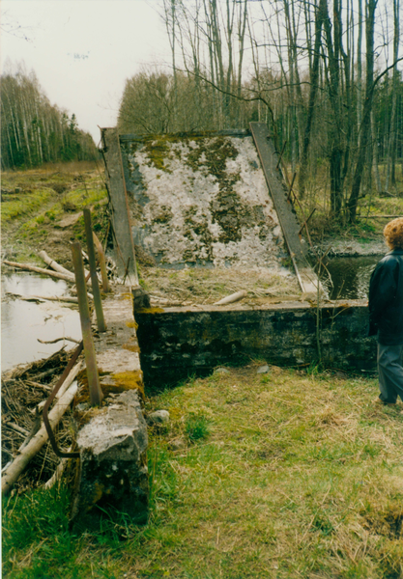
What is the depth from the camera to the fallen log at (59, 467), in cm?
304.3
